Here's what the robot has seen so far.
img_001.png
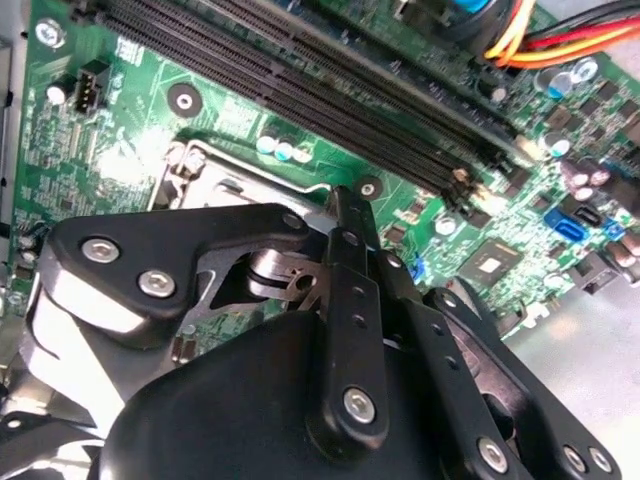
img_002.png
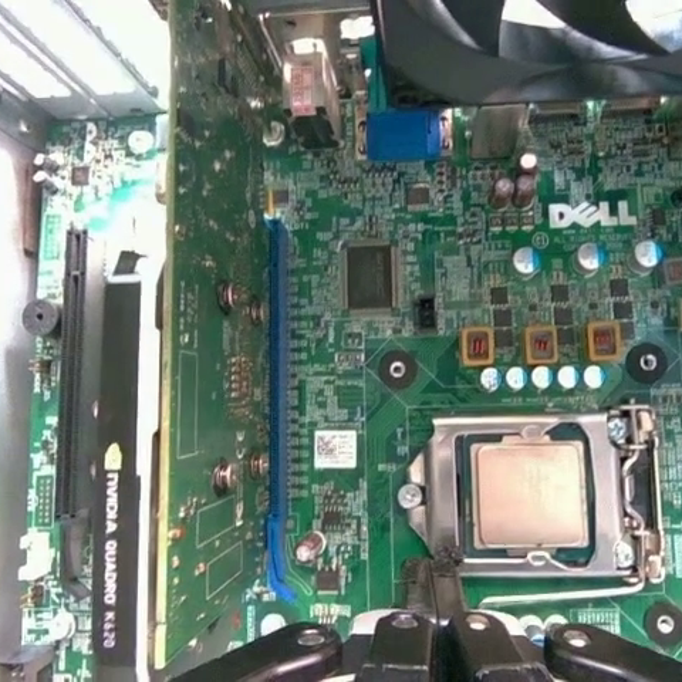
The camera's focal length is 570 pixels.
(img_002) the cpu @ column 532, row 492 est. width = 0.03 metres
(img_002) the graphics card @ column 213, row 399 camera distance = 0.12 metres
